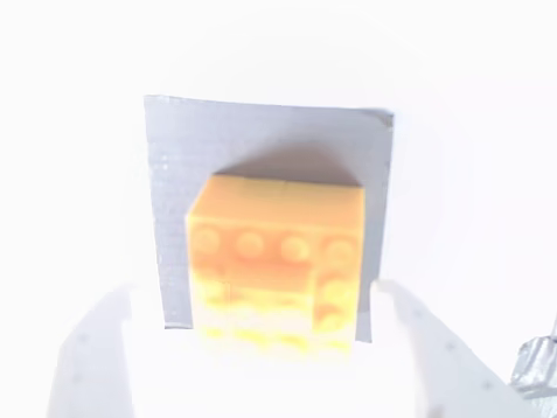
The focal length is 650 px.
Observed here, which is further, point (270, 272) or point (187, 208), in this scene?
point (187, 208)

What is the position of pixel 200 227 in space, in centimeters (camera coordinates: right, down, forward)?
(-1.4, 0.3, 11.6)

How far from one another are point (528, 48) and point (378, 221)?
47 millimetres

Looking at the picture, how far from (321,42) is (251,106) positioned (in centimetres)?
1.9

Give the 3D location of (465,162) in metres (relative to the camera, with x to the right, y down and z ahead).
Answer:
(0.037, -0.009, 0.123)

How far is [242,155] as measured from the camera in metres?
0.130

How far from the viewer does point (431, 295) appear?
5.44 inches

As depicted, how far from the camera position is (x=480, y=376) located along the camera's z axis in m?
0.081

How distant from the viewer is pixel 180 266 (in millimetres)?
144

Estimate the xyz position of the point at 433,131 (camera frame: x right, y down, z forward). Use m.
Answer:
(0.030, -0.015, 0.121)

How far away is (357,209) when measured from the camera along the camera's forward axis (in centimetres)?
12.1

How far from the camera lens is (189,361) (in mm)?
157

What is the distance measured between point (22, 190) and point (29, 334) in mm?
46

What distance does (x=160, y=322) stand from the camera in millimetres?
153

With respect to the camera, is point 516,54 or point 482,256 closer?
point 516,54

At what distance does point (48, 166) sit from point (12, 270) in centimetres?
3.6

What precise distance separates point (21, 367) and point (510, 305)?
13.8 centimetres

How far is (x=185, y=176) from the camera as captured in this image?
13.4 centimetres

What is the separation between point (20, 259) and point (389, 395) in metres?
0.100

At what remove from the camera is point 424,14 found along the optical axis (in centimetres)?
11.1

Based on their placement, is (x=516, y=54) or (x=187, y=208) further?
(x=187, y=208)
